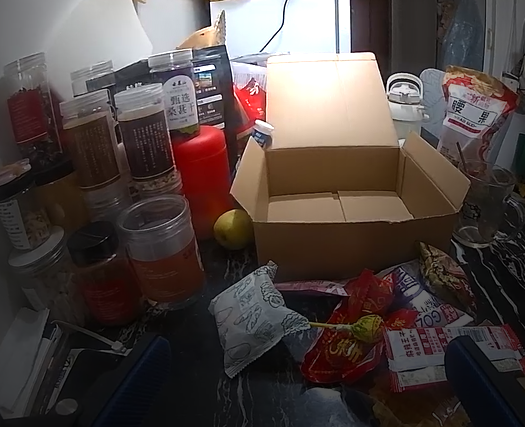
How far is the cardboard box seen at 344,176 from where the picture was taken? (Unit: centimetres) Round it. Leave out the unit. 57
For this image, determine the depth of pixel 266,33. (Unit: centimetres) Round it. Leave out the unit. 108
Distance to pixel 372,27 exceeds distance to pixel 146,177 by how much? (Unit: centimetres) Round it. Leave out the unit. 301
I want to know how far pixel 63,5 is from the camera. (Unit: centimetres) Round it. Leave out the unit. 38
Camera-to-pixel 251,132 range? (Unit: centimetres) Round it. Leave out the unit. 58
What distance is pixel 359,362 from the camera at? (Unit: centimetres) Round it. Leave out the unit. 24
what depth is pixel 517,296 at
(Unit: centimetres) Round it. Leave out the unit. 31
